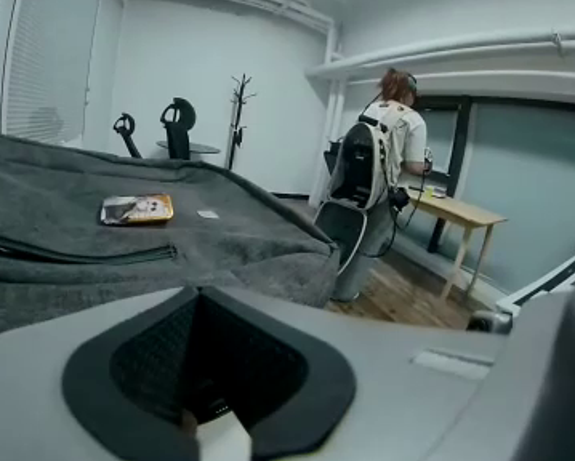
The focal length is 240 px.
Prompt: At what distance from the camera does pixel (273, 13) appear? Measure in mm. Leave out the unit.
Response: 2645

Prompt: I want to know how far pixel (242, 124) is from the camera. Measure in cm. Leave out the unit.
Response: 302.5

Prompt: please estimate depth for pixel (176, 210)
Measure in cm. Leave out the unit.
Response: 23.0

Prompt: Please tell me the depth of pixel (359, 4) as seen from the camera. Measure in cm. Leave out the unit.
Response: 266.7

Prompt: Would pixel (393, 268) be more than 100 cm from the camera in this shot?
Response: Yes.

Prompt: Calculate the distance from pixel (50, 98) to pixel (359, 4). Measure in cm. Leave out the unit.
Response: 398.7

